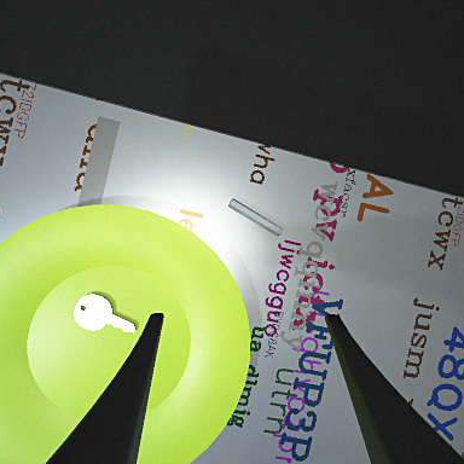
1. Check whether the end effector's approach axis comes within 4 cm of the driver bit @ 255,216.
Yes
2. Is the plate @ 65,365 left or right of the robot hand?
Left, I think.
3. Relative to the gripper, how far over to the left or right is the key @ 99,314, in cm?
9.6 cm to the left, roughly.
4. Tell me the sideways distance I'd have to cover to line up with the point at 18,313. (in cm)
14.9 cm to the left, approximately.
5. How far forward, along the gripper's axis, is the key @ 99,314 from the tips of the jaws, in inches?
Close to 1.5 in.
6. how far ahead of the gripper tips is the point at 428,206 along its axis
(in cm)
Still 11.4 cm.
